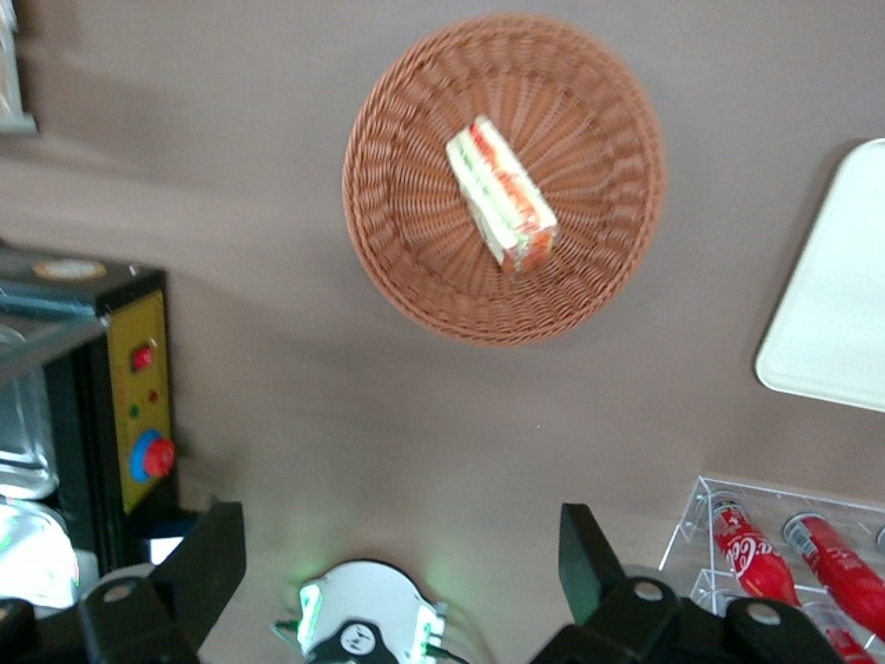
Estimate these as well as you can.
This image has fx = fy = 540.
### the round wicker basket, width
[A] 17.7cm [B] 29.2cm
B

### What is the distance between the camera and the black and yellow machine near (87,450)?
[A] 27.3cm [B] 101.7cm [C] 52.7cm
C

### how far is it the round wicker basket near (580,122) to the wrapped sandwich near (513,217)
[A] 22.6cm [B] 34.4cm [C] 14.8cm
C

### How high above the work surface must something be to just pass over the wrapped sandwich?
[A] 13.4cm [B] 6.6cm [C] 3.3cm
A

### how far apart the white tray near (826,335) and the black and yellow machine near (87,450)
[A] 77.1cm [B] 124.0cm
A

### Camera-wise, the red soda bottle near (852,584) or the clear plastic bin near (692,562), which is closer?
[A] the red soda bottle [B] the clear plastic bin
A

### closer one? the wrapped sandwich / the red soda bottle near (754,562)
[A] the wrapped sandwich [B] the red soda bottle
A

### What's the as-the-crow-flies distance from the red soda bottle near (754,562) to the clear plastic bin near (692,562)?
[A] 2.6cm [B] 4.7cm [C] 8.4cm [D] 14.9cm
D

